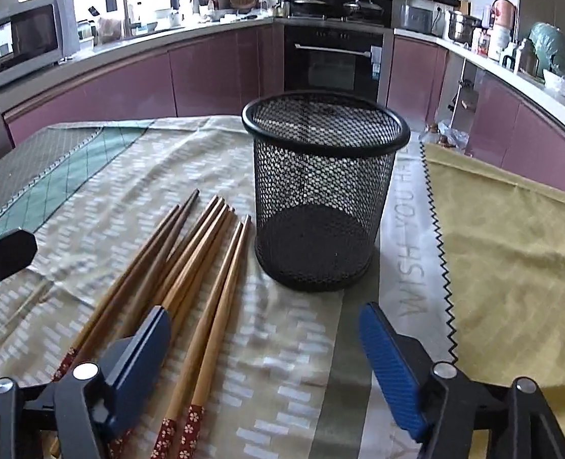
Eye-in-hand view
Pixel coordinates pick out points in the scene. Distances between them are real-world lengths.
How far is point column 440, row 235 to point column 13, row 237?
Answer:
About 27.1 centimeters
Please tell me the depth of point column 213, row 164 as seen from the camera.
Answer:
About 30.4 centimeters
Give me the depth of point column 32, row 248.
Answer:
About 9.8 centimeters
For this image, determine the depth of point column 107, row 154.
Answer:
About 32.8 centimeters
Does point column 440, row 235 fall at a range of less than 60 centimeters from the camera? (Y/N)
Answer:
Y
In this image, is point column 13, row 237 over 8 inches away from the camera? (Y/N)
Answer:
N
